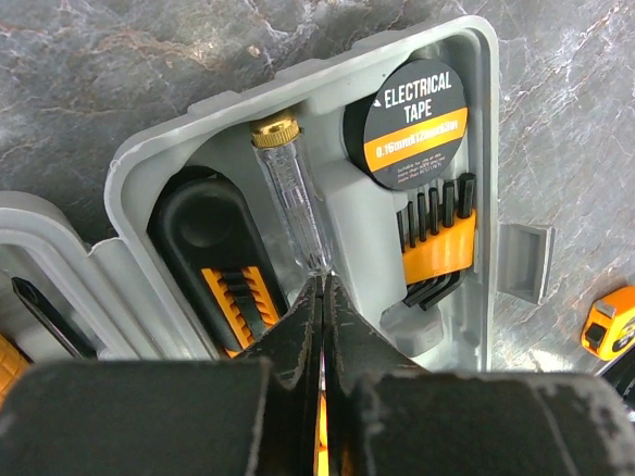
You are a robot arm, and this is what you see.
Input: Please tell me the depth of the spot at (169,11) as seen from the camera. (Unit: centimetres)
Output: I'd say 10.5 centimetres.
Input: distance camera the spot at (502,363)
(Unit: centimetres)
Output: 29.0 centimetres or so.
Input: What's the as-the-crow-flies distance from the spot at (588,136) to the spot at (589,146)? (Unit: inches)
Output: Somewhere around 0.3 inches.
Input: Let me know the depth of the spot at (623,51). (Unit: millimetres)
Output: Estimated at 197 millimetres.
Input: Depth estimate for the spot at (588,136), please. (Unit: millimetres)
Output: That's 215 millimetres.
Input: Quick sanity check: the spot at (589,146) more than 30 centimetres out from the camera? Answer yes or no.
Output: No.
